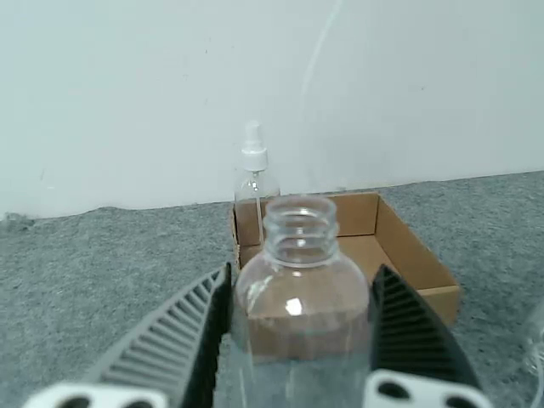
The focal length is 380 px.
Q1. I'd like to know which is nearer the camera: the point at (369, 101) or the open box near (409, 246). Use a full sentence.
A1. The point at (369, 101) and the open box near (409, 246) differ in depth, and the closer of them is the open box near (409, 246).

